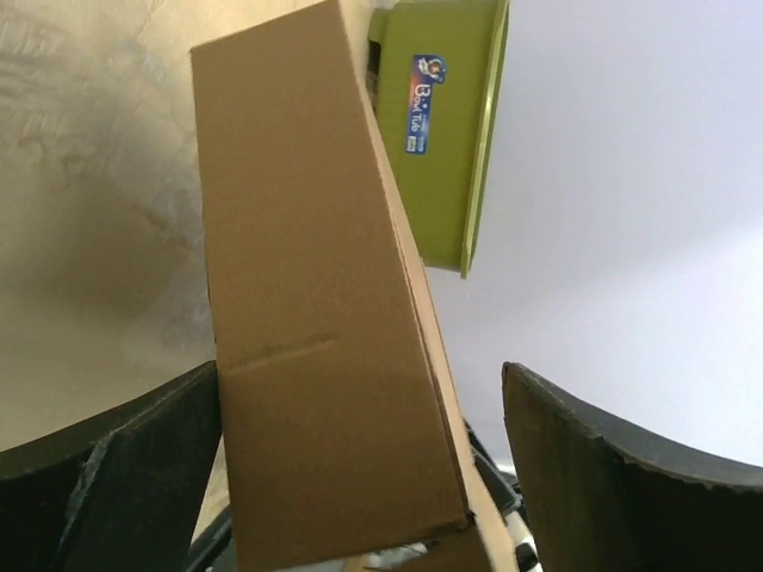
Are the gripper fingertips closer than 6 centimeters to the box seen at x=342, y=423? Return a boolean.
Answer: True
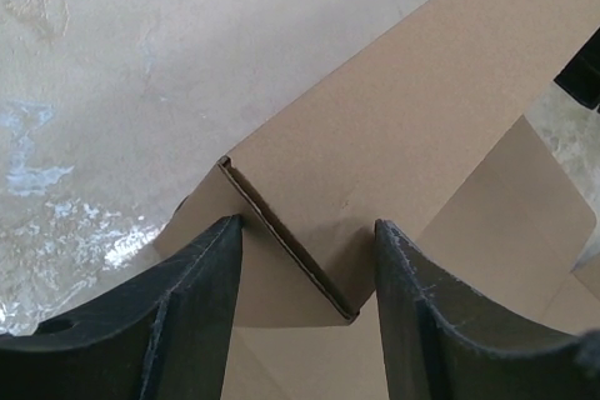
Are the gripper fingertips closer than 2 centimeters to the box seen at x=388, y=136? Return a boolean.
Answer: False
